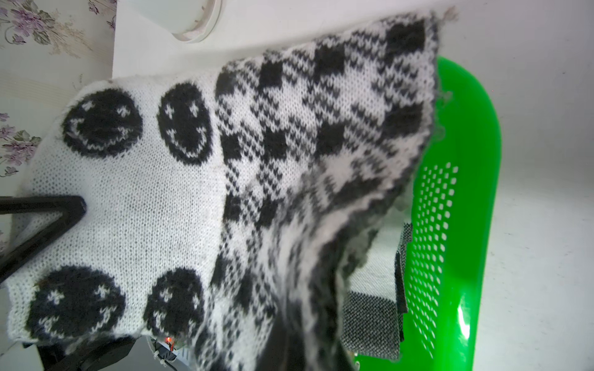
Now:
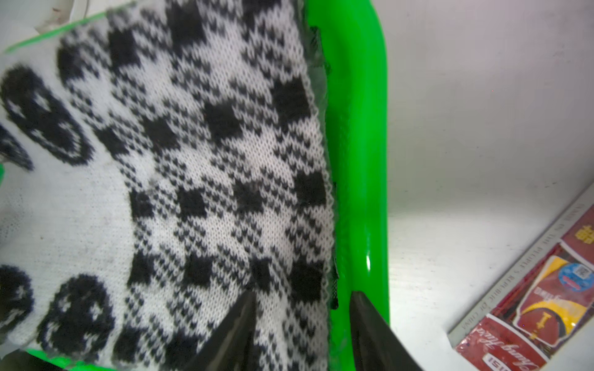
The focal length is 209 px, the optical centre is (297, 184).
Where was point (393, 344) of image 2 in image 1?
on the gripper
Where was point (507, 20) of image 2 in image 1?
out of view
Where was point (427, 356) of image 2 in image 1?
out of view
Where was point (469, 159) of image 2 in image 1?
out of view
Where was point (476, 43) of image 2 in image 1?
out of view
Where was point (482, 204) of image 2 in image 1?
out of view
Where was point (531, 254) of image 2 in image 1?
out of view
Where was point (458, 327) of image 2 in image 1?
out of view
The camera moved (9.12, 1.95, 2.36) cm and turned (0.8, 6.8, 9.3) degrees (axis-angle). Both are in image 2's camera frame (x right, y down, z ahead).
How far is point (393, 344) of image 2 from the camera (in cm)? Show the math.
Match in image 1: it moves with the camera, so can't triangulate
Depth ≈ 6.5 cm
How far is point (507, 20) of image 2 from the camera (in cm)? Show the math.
Match in image 1: out of view, so can't triangulate
Depth ≈ 16.2 cm
